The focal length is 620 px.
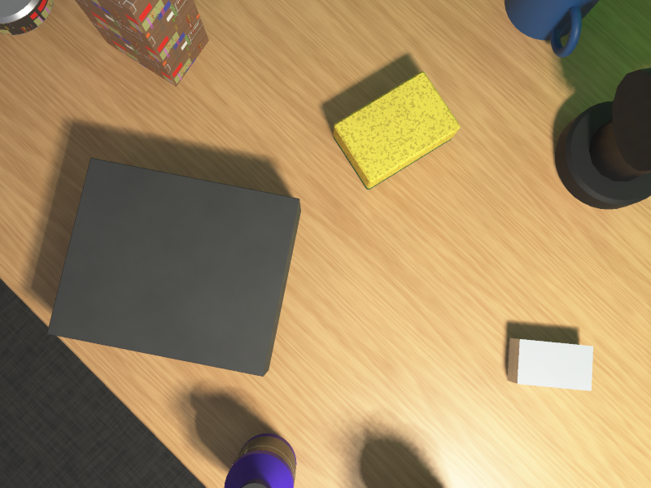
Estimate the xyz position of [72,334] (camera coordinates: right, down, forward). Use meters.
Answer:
(-0.227, 0.081, 0.553)

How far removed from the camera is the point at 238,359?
0.553 meters

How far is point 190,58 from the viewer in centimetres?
64.5

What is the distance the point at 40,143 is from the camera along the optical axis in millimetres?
644

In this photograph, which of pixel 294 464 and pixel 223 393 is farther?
pixel 223 393

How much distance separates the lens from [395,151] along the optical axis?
609 mm

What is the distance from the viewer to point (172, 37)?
1.906ft

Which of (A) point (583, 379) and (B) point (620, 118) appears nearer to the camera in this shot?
(B) point (620, 118)

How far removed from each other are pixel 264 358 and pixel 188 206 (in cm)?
15.6

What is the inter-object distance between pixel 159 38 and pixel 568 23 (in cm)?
40.8

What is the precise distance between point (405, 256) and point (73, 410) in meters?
0.912

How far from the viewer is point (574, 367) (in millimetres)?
596

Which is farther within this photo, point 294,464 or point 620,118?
point 294,464

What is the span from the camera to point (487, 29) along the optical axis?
66.7 centimetres

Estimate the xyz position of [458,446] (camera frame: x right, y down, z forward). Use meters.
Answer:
(0.133, 0.202, 0.615)

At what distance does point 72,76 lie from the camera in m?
0.653

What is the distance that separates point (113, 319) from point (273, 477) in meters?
0.199
